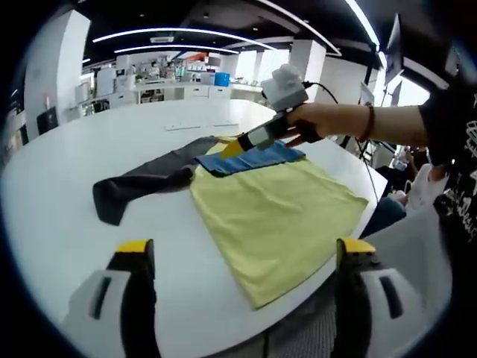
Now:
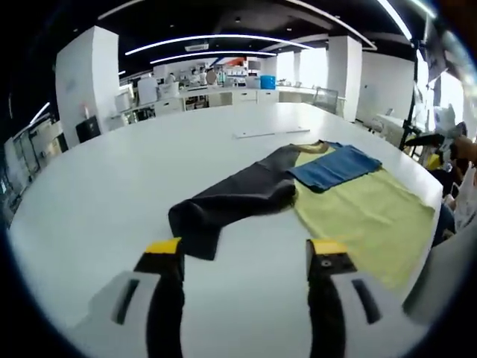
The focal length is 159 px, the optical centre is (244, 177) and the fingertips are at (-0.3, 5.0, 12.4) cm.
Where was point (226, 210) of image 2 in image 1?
[134, 187]
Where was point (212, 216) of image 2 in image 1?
[122, 192]
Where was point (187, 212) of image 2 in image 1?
[105, 187]
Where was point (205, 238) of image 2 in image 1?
[114, 209]
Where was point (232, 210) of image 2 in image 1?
[139, 188]
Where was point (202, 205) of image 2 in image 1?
[117, 182]
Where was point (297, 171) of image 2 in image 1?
[205, 158]
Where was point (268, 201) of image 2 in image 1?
[167, 180]
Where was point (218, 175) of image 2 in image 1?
[139, 161]
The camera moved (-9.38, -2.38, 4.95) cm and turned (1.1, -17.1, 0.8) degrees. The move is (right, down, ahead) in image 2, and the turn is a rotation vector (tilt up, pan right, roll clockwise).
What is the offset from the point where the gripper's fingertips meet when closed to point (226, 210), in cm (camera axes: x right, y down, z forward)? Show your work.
Match in image 1: (134, 187)
Lens distortion: too large to triangulate
Depth ≈ 23.7 cm
Right of the camera = (x - centre x) · depth / focal length = (226 - 244) · 23.7 / 159 = -2.7 cm
Down from the camera = (y - centre y) · depth / focal length = (210 - 177) · 23.7 / 159 = 4.9 cm
From the fingertips = (right, down, depth) - fingertips = (-2.7, 4.9, 23.7) - (-0.3, 5.0, 12.4) = (-2.4, -0.1, 11.3) cm
Would the fingertips close on that exact spot? no
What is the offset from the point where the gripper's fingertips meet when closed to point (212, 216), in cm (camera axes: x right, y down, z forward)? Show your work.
Match in image 1: (122, 192)
Lens distortion: too large to triangulate
Depth ≈ 22.3 cm
Right of the camera ≈ -4.7 cm
Down from the camera ≈ 5.7 cm
From the fingertips = (right, down, depth) - fingertips = (-4.7, 5.7, 22.3) - (-0.3, 5.0, 12.4) = (-4.4, 0.7, 9.9) cm
Would the fingertips close on that exact spot? no
